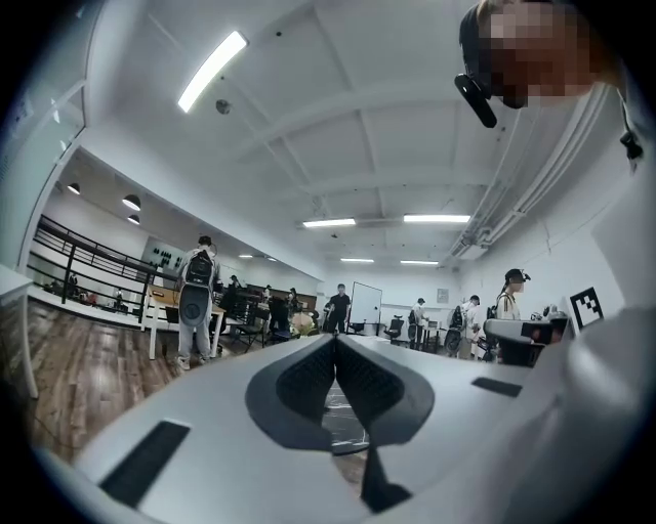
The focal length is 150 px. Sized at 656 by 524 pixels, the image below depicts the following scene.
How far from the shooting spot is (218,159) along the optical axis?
249.2 cm

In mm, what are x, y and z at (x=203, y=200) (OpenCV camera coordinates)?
(-2498, -1177, 2425)

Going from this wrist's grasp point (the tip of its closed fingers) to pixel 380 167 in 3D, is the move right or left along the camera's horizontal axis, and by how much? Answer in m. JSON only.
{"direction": "right", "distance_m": 0.984}

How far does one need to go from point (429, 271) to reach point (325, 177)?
16.135 ft

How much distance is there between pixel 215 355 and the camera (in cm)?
184.6

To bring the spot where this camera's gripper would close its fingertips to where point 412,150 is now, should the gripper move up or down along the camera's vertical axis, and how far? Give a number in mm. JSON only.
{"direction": "up", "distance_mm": 1976}

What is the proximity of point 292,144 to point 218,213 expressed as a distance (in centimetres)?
205.6

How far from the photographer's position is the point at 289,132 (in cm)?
229.7

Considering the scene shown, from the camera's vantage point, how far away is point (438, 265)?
5.101m

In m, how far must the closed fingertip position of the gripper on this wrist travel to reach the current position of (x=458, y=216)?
3.177

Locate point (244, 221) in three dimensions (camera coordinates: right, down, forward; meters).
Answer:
(-2.058, -0.916, 3.366)

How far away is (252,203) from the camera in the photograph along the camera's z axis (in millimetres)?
3489

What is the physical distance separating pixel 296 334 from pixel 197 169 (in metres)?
3.464

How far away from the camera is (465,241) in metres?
3.132

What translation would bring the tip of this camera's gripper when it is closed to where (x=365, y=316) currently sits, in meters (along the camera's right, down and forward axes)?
(0.815, 1.295, 3.348)

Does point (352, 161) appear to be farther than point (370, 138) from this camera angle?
Yes

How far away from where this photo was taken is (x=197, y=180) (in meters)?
2.225

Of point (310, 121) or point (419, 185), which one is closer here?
point (310, 121)

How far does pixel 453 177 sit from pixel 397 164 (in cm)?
112.4

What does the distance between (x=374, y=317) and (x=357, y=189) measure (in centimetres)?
312.8

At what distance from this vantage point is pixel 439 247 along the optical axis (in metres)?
4.459

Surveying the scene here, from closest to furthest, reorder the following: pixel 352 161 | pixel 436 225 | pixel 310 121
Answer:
1. pixel 310 121
2. pixel 352 161
3. pixel 436 225

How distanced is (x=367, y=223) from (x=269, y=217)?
2.733 m

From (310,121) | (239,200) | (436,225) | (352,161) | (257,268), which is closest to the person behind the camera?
(310,121)

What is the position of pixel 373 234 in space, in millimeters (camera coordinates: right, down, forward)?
(1370, -790, 4764)

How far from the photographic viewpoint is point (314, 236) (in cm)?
558.9

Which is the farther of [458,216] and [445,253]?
[445,253]
